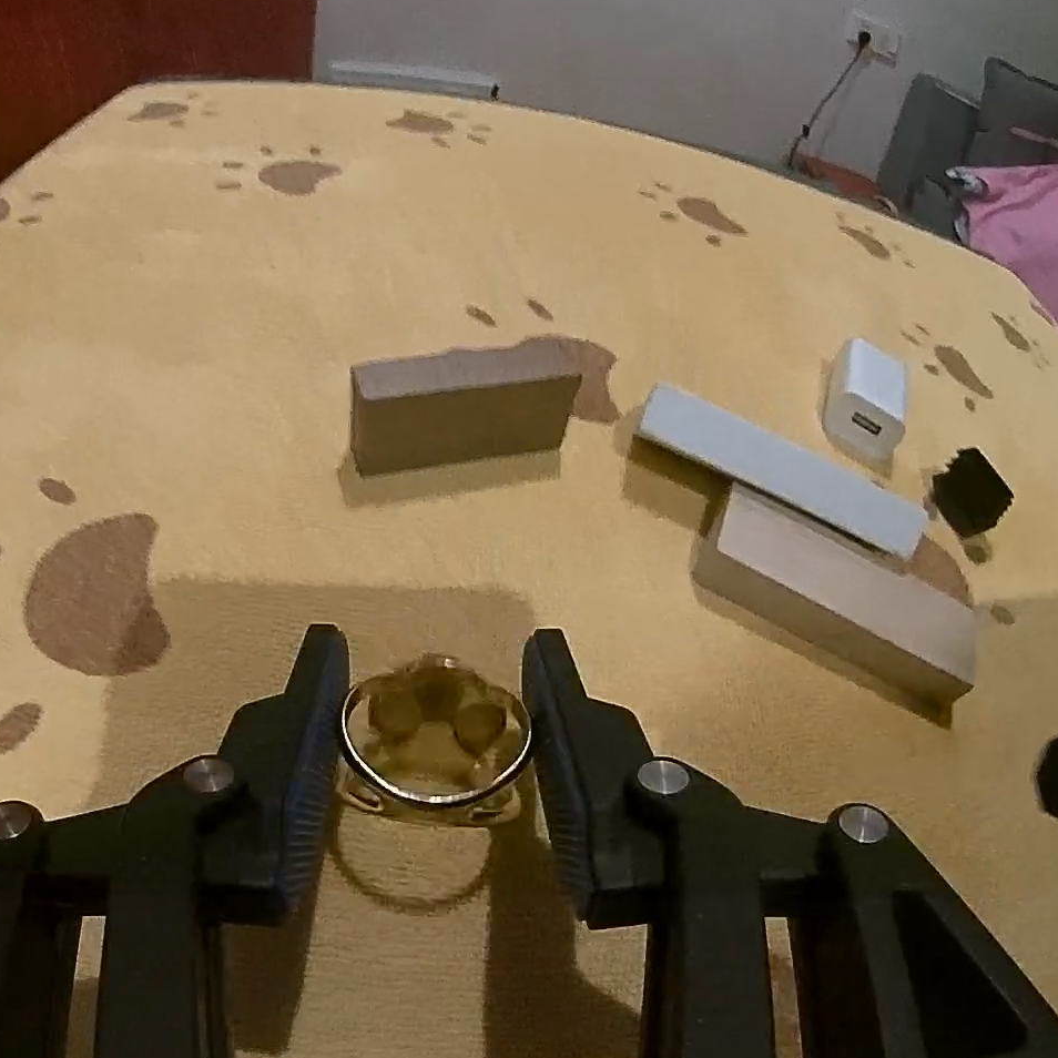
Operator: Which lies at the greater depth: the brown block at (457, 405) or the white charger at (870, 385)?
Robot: The more distant is the white charger.
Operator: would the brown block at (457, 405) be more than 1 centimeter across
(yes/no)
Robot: yes
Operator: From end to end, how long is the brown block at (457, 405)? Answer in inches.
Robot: Around 2.4 inches, longest side.
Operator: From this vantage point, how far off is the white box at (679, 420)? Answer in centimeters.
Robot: Its depth is about 17.3 centimeters.
